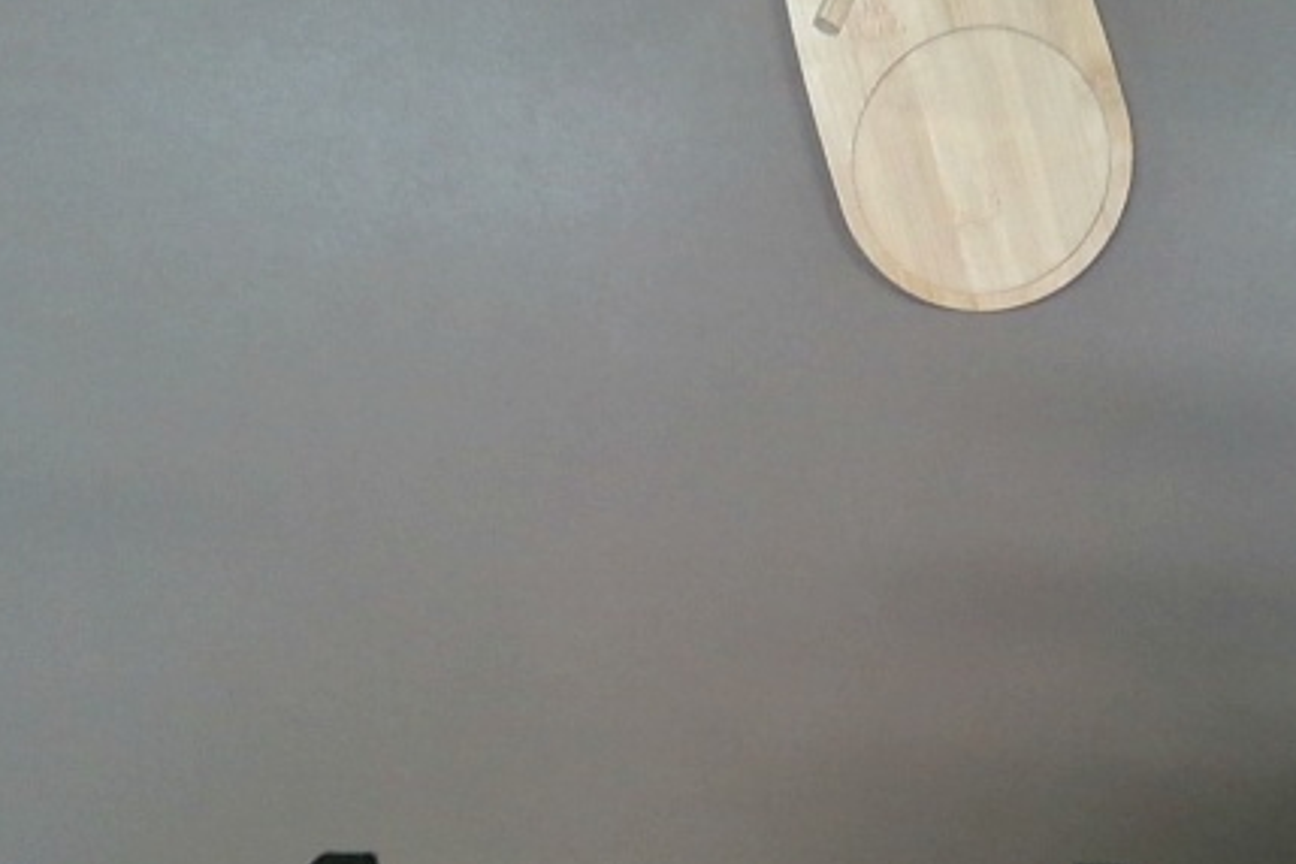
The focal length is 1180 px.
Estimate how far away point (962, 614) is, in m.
0.593
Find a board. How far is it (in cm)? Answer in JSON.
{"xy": [968, 110], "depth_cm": 53.5}
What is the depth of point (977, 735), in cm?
60.5
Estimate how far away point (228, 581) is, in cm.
59.6
